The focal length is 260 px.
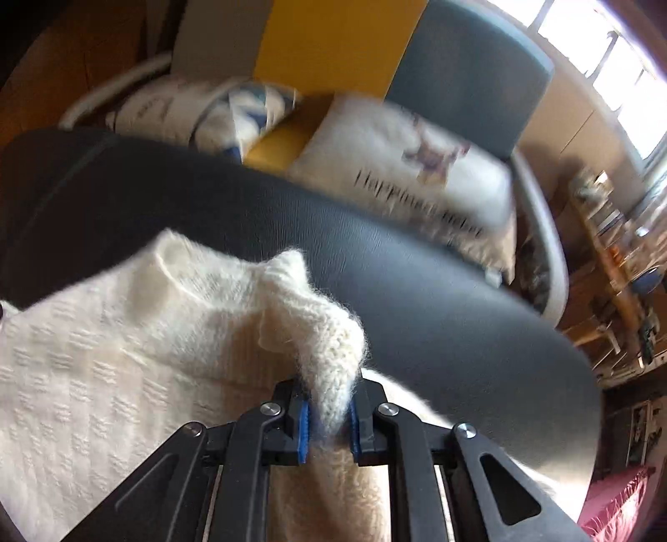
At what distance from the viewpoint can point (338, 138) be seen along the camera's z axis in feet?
1.474

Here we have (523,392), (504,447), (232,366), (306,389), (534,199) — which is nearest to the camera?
(306,389)

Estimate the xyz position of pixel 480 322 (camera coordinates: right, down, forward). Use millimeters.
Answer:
(149, 31, 218)

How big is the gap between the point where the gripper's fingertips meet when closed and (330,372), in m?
0.039

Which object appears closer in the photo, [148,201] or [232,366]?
[232,366]

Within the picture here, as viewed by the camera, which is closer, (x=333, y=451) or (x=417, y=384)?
(x=333, y=451)

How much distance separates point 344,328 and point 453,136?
0.658m

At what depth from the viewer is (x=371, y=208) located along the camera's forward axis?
48.1 cm

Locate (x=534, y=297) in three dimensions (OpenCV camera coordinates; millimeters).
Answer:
(374, 12, 353)

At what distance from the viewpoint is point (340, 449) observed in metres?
0.079

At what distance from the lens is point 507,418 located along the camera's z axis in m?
0.179

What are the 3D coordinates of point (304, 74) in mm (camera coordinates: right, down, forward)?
(-65, -584, 509)

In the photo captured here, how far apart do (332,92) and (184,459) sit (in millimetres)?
754

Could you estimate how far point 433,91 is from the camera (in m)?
0.459

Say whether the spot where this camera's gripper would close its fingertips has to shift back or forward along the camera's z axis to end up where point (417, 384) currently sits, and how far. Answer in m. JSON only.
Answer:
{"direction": "forward", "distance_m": 0.048}

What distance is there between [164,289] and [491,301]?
0.291 m

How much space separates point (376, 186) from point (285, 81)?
44.5 centimetres

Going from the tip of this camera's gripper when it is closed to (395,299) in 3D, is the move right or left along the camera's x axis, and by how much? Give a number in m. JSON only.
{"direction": "right", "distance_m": 0.054}

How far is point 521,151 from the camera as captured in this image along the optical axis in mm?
674

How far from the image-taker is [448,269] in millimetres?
236

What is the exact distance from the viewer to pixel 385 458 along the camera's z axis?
63 mm

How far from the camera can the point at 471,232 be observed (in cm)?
46.3

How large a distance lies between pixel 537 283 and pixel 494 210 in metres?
0.191

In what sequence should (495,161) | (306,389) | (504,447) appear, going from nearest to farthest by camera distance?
(306,389)
(504,447)
(495,161)

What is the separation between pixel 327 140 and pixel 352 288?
39.7 centimetres

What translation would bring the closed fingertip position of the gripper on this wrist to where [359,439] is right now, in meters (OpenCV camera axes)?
(0.008, 0.009, -0.061)

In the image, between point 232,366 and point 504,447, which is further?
point 504,447
